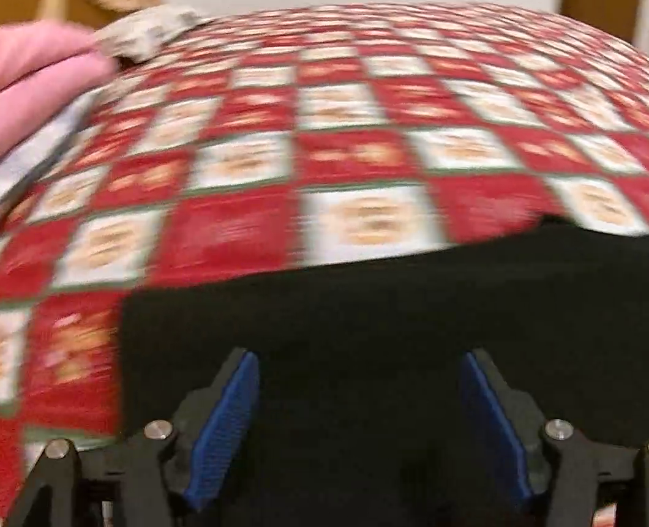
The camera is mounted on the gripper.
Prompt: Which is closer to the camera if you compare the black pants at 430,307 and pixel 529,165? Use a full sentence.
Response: In this photo, of the black pants at 430,307 and pixel 529,165, the one closer to the camera is the black pants at 430,307.

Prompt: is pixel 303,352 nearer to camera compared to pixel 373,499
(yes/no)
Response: no

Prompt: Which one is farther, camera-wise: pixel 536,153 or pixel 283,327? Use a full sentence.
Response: Between pixel 536,153 and pixel 283,327, the more distant from the lens is pixel 536,153.

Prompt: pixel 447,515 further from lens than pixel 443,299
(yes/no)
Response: no

